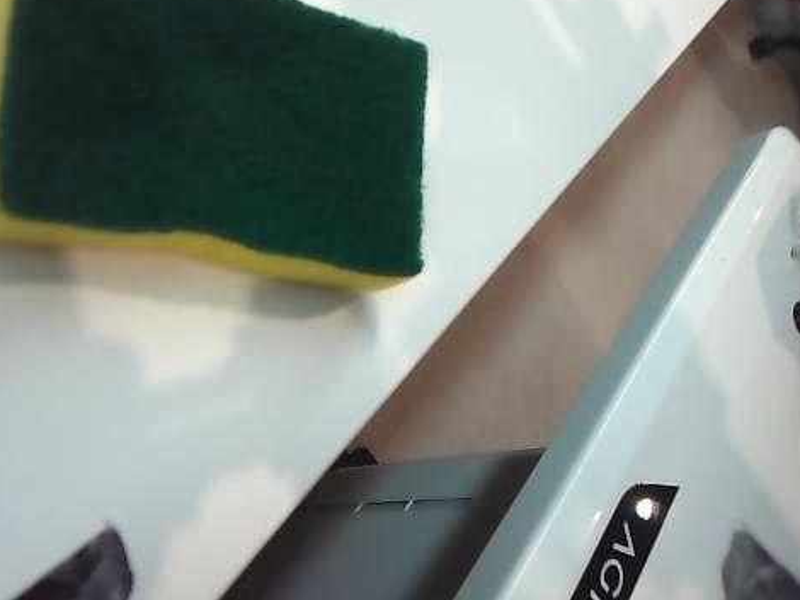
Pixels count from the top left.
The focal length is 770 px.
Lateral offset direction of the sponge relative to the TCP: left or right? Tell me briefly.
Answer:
Left, I think.
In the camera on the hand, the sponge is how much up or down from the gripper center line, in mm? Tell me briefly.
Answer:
Roughly 25 mm up.
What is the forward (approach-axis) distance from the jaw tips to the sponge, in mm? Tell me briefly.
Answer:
Still 98 mm.
